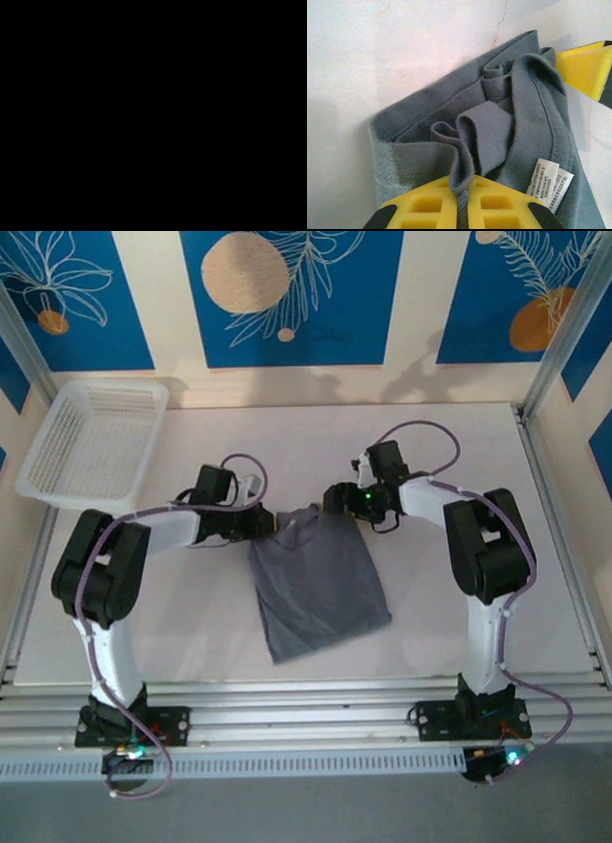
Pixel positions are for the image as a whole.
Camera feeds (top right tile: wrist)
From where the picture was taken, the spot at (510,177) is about 0.108 m away.
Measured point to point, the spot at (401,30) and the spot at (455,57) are 0.040 m apart.
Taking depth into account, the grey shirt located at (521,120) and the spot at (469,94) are 0.037 m apart.
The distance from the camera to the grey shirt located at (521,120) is 0.120 m.
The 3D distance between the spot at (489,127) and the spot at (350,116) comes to 0.073 m.
